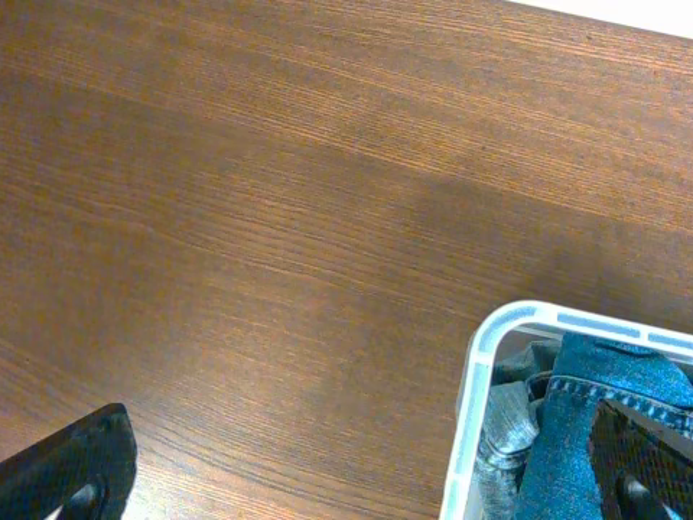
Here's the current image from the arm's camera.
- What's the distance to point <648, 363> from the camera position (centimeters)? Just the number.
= 21.9
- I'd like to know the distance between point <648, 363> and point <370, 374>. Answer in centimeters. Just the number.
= 19.4
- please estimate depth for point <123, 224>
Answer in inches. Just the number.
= 15.4
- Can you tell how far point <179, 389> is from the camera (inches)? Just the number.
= 14.9
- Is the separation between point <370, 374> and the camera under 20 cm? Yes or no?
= No
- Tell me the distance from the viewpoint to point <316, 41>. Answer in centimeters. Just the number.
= 38.3
